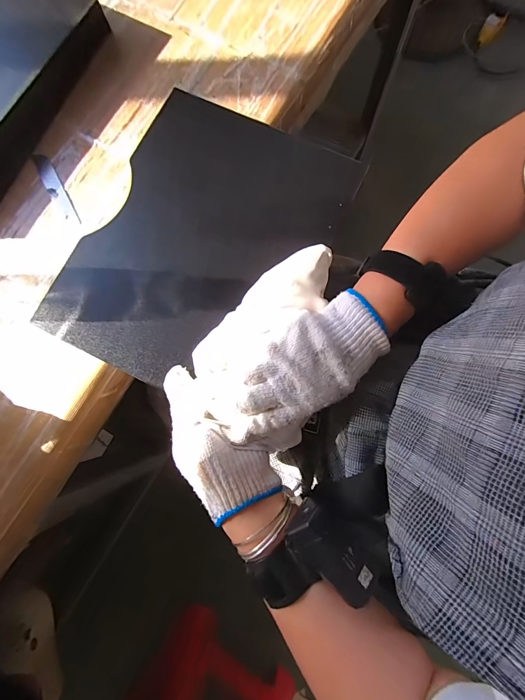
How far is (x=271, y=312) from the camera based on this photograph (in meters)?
0.292

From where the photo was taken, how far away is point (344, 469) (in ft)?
0.944

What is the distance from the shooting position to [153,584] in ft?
3.511

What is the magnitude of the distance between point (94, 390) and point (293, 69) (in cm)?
42.3

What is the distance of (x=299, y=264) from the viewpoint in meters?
0.314

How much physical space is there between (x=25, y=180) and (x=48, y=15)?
0.181m

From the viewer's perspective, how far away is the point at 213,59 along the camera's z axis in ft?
1.260

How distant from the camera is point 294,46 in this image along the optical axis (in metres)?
0.385

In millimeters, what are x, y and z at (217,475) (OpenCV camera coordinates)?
(-35, 97, 251)

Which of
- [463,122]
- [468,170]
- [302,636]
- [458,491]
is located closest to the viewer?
[458,491]

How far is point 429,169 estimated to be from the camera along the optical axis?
1162 millimetres

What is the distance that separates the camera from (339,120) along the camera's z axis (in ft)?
3.564

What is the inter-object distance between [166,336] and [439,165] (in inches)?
50.21

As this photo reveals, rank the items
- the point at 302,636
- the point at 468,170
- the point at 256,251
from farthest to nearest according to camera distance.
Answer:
the point at 256,251, the point at 468,170, the point at 302,636

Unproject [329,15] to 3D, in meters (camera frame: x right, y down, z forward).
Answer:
(0.081, -0.404, 0.390)

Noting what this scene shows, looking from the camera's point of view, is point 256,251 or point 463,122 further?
point 463,122

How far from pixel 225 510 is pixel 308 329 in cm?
15.5

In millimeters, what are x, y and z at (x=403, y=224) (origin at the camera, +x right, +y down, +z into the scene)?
(116, -104, 267)

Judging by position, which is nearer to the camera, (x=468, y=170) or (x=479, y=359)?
(x=479, y=359)

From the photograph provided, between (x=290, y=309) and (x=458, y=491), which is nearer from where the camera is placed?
(x=458, y=491)

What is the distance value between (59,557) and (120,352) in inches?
39.51

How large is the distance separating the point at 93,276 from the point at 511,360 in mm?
346

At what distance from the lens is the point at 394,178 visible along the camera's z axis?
3.886ft
